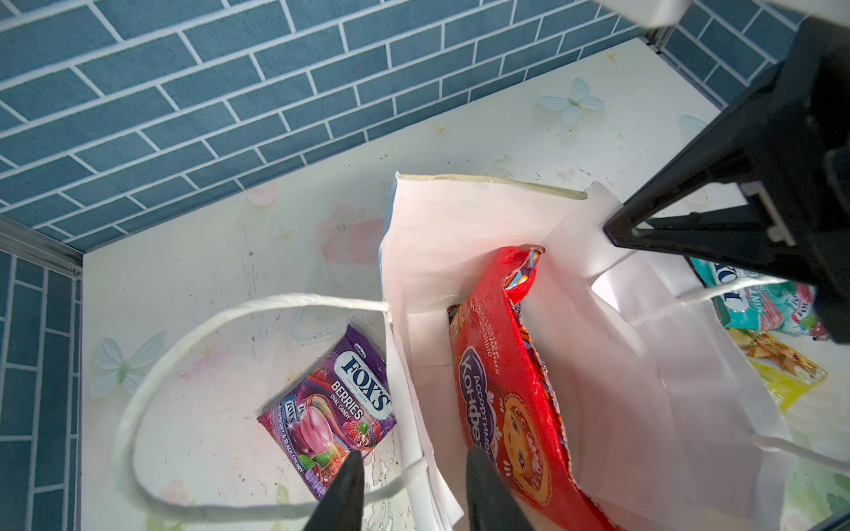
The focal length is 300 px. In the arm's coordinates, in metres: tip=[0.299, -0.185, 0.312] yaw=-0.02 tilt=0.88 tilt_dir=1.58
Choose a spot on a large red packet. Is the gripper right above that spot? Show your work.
Large red packet: pixel (511, 421)
Spot straight below the gripper: (418, 443)
Offset right in the picture: about 0.071 m
Offset up in the picture: about 0.008 m
Picture right, in the arm's axes = (cos(yaw), sin(yaw)) = (cos(-0.02), sin(-0.02)) = (1.000, -0.020)
Picture up, in the arm's axes = (-sin(yaw), cos(yaw)) = (0.020, 1.000)
Move = offset right * picture right + offset up * picture up = 0.071 * (1.000, -0.020) + 0.008 * (0.020, 1.000) = (0.071, 0.007) m
Target = tip + move = (0.299, -0.185) + (0.071, 0.007) = (0.370, -0.178) m
Length of the move = sqrt(0.071^2 + 0.007^2) = 0.071 m
Lined up (within 0.02 m)? 0.071 >= 0.02, so no
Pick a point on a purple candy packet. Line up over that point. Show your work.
Purple candy packet: pixel (332, 417)
Spot straight below the gripper: (418, 443)
Offset right in the picture: about -0.109 m
Offset up in the picture: about 0.014 m
Picture right, in the arm's axes = (cos(yaw), sin(yaw)) = (cos(-0.02), sin(-0.02)) = (1.000, -0.020)
Picture up, in the arm's axes = (-sin(yaw), cos(yaw)) = (0.020, 1.000)
Move = offset right * picture right + offset up * picture up = -0.109 * (1.000, -0.020) + 0.014 * (0.020, 1.000) = (-0.109, 0.016) m
Target = tip + move = (0.299, -0.185) + (-0.109, 0.016) = (0.190, -0.169) m
Length of the move = sqrt((-0.109)^2 + 0.016^2) = 0.110 m
Lined up to begin with (within 0.02 m)? 0.110 >= 0.02, so no
